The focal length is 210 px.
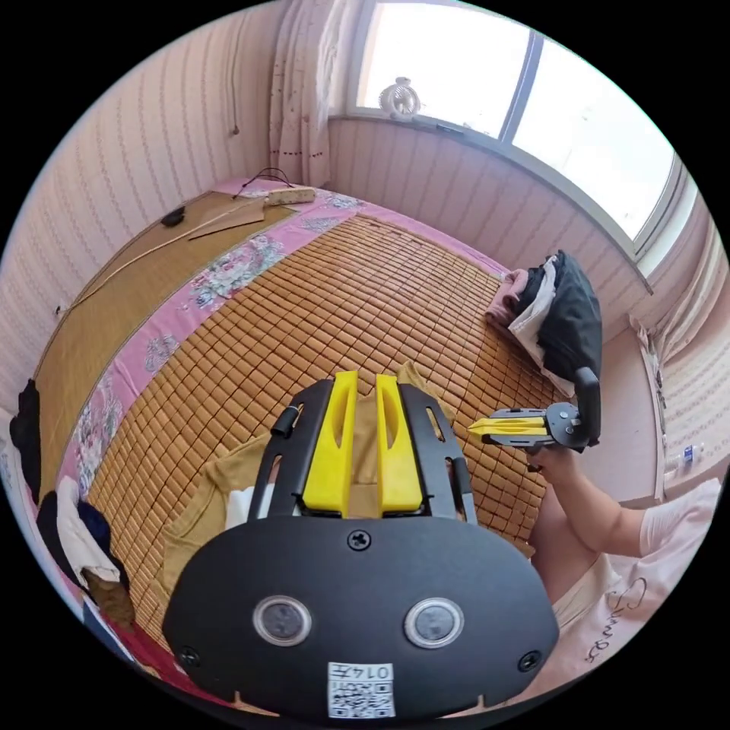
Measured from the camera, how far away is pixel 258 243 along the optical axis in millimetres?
522

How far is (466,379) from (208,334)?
0.54 m

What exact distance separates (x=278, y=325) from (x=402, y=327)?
0.26 metres

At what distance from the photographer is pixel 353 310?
17.37 inches

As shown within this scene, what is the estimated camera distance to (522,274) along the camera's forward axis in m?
0.47

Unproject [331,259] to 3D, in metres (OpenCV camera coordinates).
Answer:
(-0.095, -0.295, 0.512)

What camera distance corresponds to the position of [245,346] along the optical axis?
37.5 cm

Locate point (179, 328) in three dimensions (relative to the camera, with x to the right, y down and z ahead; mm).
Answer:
(-436, -100, 371)

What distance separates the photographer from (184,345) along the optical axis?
35.6cm

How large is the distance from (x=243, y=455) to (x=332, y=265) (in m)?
0.46

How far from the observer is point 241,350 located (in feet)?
1.21

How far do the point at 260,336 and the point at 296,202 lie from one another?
652 mm

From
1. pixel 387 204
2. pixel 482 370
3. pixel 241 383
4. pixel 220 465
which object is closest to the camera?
pixel 220 465

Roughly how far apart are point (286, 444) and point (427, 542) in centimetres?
6.0

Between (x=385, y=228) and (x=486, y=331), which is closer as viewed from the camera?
(x=486, y=331)

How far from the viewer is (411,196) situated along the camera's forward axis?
99.0cm

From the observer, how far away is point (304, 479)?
0.215 feet

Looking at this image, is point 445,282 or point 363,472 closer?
point 363,472

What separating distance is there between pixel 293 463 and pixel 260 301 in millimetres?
455

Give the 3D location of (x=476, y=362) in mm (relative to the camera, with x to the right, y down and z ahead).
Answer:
(232, -22, 426)

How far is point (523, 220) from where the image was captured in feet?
2.56

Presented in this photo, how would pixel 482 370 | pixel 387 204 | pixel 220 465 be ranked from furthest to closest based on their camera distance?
1. pixel 387 204
2. pixel 482 370
3. pixel 220 465

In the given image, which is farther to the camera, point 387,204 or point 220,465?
point 387,204
